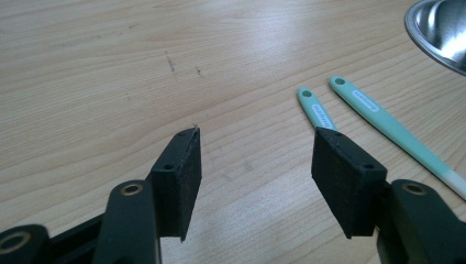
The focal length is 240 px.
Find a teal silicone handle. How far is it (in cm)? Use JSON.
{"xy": [367, 108], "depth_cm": 18.3}
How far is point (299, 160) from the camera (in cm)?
16.7
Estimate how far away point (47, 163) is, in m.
0.165
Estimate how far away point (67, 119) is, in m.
0.185
